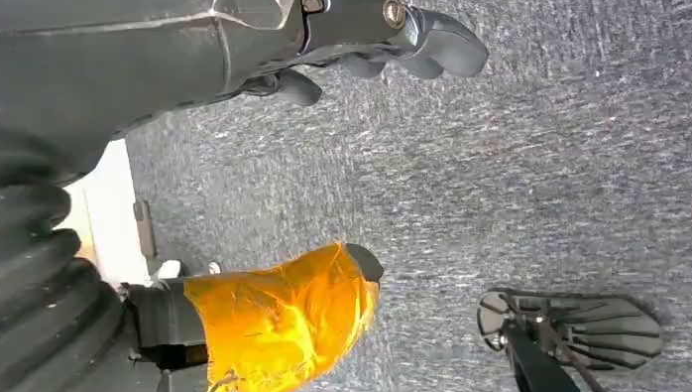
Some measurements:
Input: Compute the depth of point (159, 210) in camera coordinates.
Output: 1.117 metres
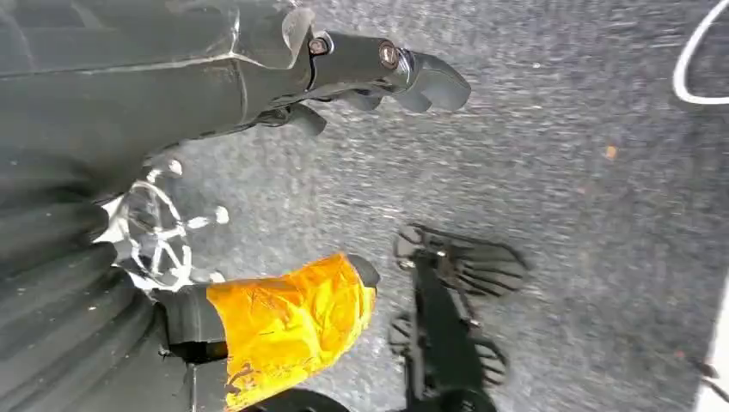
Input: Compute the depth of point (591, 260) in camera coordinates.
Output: 0.548 metres
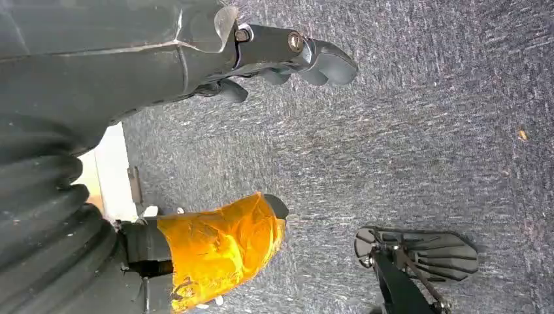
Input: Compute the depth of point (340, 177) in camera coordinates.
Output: 0.635 metres
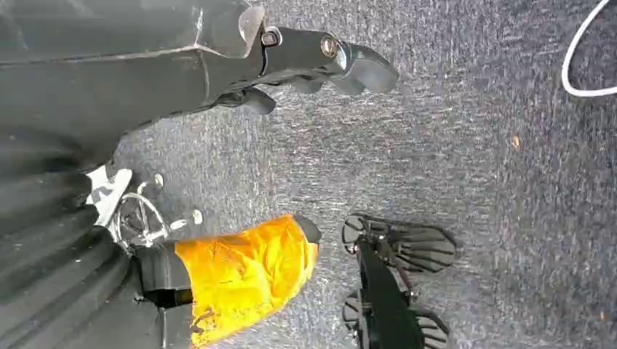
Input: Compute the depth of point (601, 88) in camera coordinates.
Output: 0.447 metres
